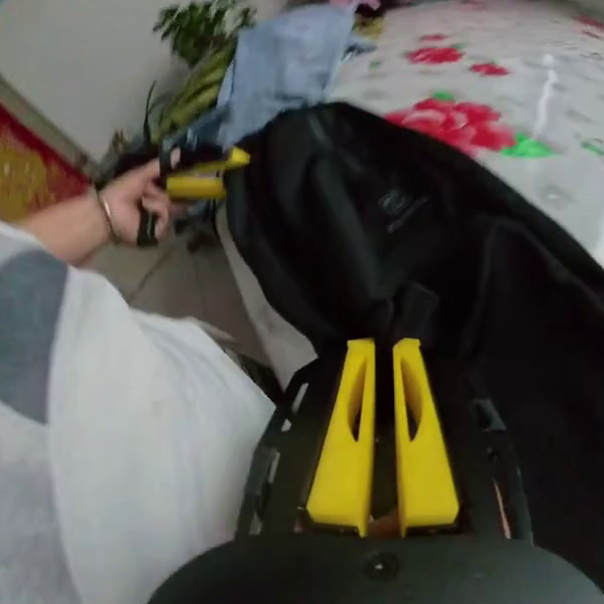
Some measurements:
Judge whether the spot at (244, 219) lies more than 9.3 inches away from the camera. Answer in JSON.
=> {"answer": true}
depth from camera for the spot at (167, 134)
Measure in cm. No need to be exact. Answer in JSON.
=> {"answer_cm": 61}
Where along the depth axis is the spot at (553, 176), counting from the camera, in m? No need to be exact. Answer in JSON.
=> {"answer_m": 0.24}
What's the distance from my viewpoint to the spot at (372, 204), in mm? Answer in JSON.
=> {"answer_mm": 303}
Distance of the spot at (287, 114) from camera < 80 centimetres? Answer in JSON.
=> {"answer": true}
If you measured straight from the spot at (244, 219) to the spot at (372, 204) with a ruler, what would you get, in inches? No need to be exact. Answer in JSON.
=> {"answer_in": 6}
